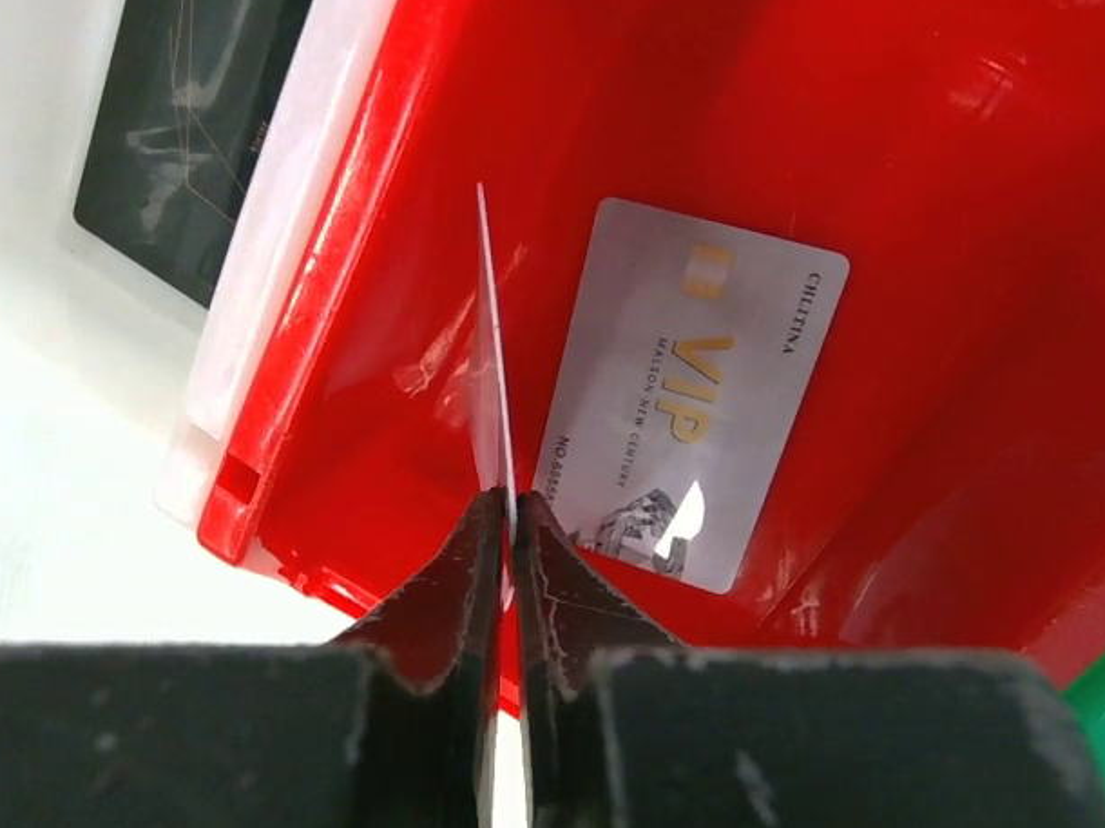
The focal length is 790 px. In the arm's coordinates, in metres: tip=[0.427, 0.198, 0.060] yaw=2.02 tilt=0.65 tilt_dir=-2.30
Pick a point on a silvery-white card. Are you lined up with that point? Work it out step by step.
Silvery-white card: at (709, 298)
Spot straight below the gripper: (561, 433)
Offset right in the picture ≈ 0.033 m
Offset up in the picture ≈ 0.035 m
Picture right, in the arm's axes = (cos(yaw), sin(yaw)) = (cos(2.02), sin(2.02)) = (-0.434, 0.901)
Picture up, in the arm's axes = (-sin(yaw), cos(yaw)) = (-0.901, -0.434)
Move = offset right * picture right + offset up * picture up = 0.033 * (-0.434, 0.901) + 0.035 * (-0.901, -0.434) = (-0.046, 0.015) m
New position = tip + move = (0.427, 0.198) + (-0.046, 0.015) = (0.381, 0.213) m
Length of the move = sqrt((-0.046)^2 + 0.015^2) = 0.048 m
Lined up (within 0.02 m)? 0.048 >= 0.02, so no
